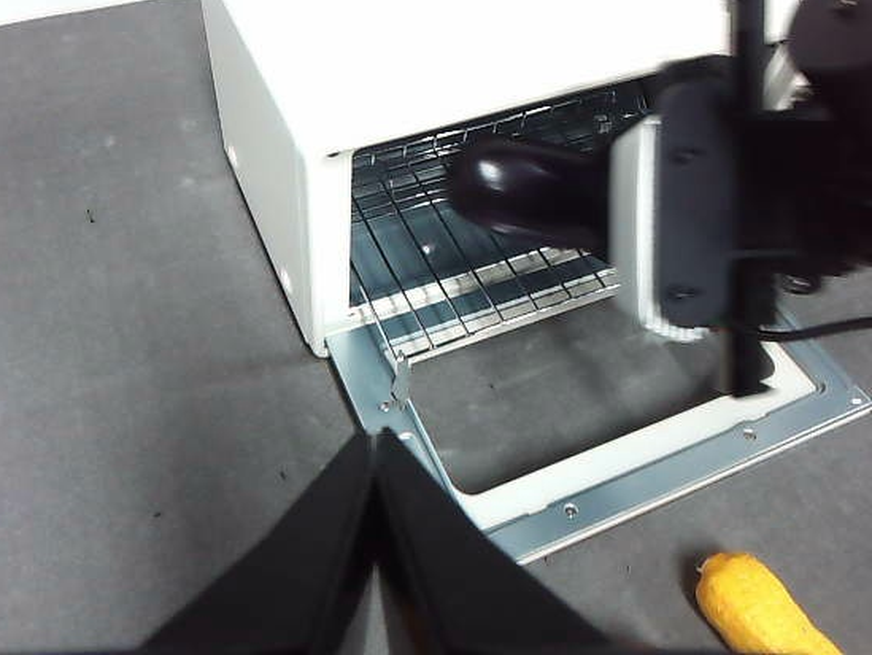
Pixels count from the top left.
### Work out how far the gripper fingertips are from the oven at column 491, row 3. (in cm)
31.7 cm.

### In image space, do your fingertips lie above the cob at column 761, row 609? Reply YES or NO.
YES.

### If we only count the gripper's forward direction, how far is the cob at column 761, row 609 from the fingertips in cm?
17.7 cm.

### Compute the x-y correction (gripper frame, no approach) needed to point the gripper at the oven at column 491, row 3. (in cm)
Right by 6.0 cm, up by 7.1 cm.

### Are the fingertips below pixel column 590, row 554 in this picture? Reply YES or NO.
NO.

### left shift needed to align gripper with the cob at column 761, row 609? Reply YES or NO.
NO.

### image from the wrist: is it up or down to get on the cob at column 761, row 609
Down.

